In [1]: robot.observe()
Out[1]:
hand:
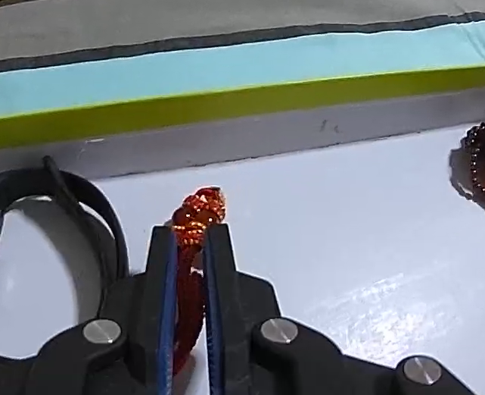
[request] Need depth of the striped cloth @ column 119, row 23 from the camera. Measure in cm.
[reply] 20 cm
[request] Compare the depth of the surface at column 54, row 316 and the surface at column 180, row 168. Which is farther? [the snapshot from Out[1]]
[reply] the surface at column 180, row 168
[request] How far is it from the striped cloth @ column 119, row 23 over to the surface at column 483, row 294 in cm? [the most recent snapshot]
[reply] 19 cm
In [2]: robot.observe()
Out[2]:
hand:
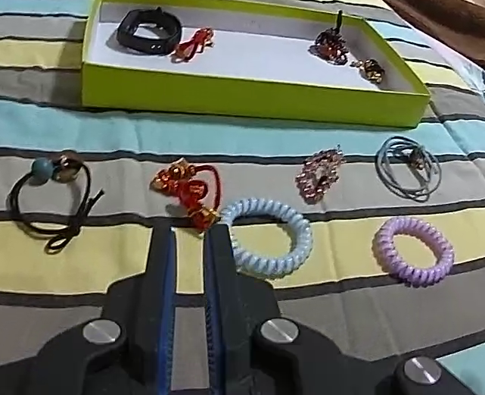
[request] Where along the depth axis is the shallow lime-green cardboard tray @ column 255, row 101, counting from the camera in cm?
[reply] 32 cm
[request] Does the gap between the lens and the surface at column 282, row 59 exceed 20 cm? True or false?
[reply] true
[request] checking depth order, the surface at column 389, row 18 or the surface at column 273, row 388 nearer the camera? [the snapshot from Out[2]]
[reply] the surface at column 273, row 388
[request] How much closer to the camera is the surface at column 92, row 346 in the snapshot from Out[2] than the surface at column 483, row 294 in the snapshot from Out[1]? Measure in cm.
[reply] 8 cm
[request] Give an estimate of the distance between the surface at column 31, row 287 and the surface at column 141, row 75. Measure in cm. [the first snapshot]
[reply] 10 cm
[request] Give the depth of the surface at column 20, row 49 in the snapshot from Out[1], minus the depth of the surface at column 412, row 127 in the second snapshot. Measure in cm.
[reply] -20 cm
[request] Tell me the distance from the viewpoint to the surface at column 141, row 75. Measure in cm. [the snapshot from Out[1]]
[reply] 18 cm
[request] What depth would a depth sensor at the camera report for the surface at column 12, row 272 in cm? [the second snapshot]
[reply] 20 cm
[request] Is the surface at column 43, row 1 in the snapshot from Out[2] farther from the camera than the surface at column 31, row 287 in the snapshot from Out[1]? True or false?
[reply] true
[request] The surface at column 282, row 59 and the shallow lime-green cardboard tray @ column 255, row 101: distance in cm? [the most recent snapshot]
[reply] 11 cm
